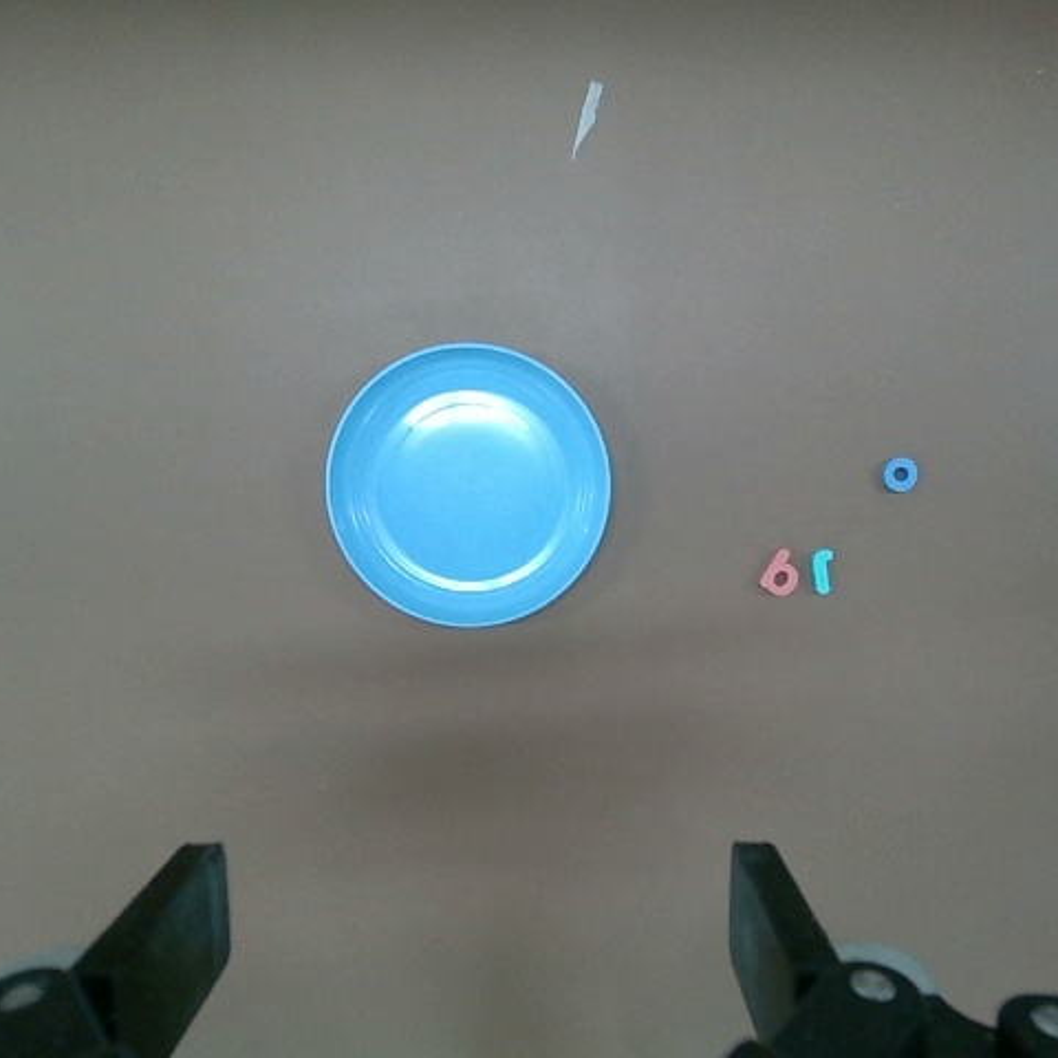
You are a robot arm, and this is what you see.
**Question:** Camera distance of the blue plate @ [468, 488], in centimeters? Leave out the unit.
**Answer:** 61.3

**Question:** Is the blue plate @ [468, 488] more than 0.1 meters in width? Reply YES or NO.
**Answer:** YES

